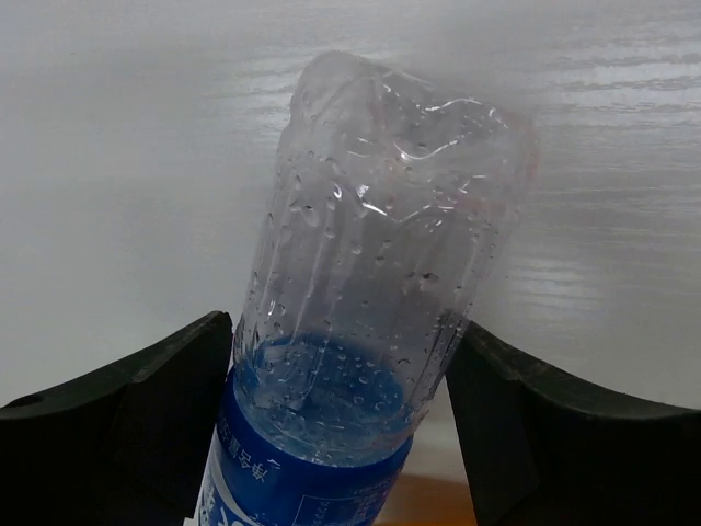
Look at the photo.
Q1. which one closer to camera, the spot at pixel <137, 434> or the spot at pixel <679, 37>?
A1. spot at pixel <137, 434>

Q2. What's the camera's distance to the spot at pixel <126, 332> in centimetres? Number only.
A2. 18.5

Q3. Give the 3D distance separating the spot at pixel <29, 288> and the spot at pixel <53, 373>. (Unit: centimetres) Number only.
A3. 4.4

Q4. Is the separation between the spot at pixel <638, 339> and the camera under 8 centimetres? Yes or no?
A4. no

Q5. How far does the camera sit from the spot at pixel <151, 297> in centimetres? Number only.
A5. 17.6

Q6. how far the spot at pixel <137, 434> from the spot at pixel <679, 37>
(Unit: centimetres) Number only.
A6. 16.2

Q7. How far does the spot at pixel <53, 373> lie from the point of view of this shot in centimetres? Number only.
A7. 20.4

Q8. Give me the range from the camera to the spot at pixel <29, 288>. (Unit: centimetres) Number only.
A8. 18.8

